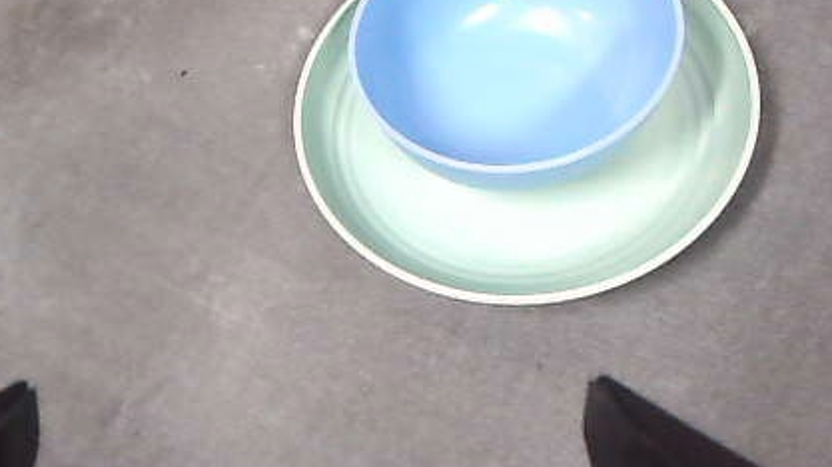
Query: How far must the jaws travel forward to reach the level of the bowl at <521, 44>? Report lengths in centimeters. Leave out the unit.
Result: 33.2
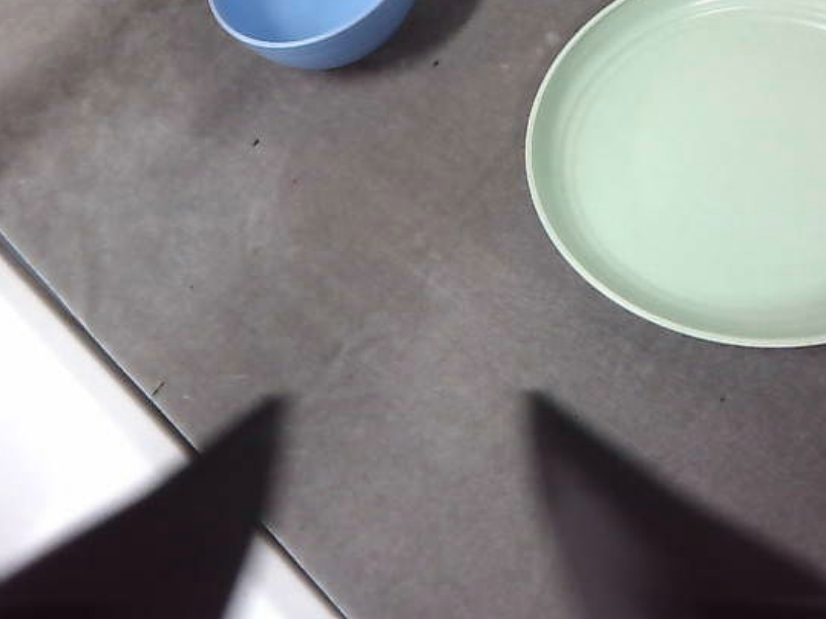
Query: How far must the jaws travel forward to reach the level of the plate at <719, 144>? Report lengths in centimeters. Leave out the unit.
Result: 22.8
